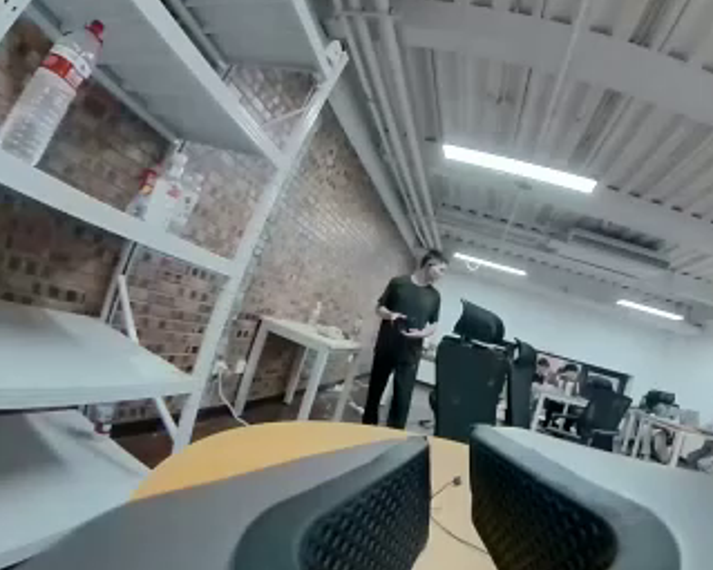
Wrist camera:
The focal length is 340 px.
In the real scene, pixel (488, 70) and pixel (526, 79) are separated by 0.28 meters, point to point.
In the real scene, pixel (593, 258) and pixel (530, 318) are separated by 1.14 meters, point to point.
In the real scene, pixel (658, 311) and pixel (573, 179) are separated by 2.90 meters, point to point.
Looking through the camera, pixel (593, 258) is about 3.30 meters away.
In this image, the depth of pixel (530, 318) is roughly 3.96 meters.
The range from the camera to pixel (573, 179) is 1.93 meters.
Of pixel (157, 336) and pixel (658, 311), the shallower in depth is pixel (157, 336).
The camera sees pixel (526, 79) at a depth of 1.85 meters.
